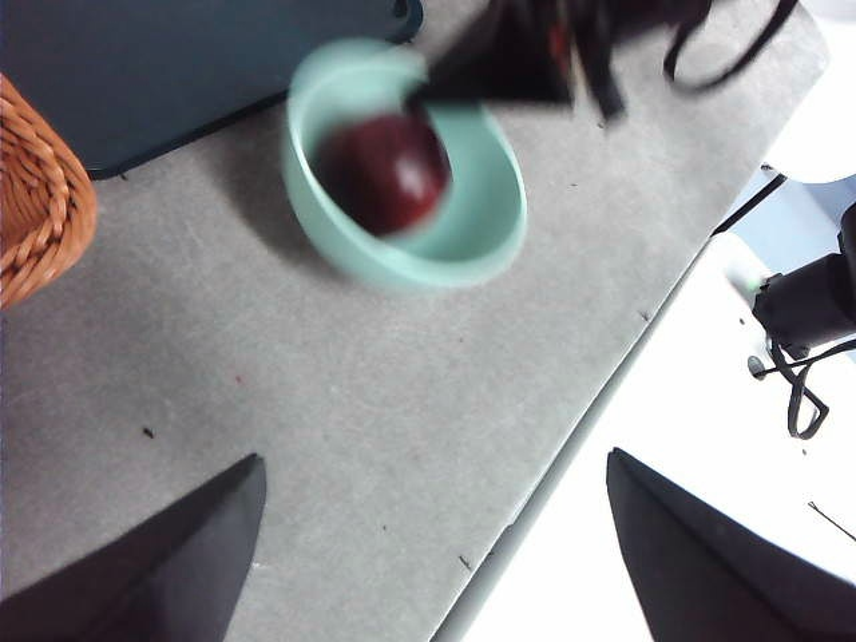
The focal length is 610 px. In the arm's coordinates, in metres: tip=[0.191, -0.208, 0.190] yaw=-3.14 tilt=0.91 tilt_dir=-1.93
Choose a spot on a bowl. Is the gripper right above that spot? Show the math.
Bowl: at (470, 242)
Where the gripper would land: (276, 558)
Offset right in the picture ≈ 0.080 m
Offset up in the picture ≈ 0.163 m
Picture right, in the arm's axes = (cos(yaw), sin(yaw)) = (cos(-3.14), sin(-3.14)) = (-1.000, -0.002)
Picture up, in the arm's axes = (-sin(yaw), cos(yaw)) = (0.002, -1.000)
Move = offset right × picture right + offset up × picture up = 0.080 × (-1.000, -0.002) + 0.163 × (0.002, -1.000) = (-0.080, -0.163) m
Target = tip + move = (0.191, -0.208) + (-0.080, -0.163) = (0.111, -0.371) m
Length of the move = √((-0.080)² + (-0.163)²) = 0.182 m
Lined up (within 0.02 m)? 0.182 ≥ 0.02, so no
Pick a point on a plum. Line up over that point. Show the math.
Plum: at (383, 171)
Where the gripper would land: (276, 558)
Offset right in the picture ≈ 0.017 m
Offset up in the picture ≈ 0.164 m
Picture right, in the arm's axes = (cos(yaw), sin(yaw)) = (cos(-3.14), sin(-3.14)) = (-1.000, -0.002)
Picture up, in the arm's axes = (-sin(yaw), cos(yaw)) = (0.002, -1.000)
Move = offset right × picture right + offset up × picture up = 0.017 × (-1.000, -0.002) + 0.164 × (0.002, -1.000) = (-0.017, -0.164) m
Target = tip + move = (0.191, -0.208) + (-0.017, -0.164) = (0.174, -0.372) m
Length of the move = √((-0.017)² + (-0.164)²) = 0.165 m
Lined up already (within 0.02 m)? 0.165 ≥ 0.02, so no
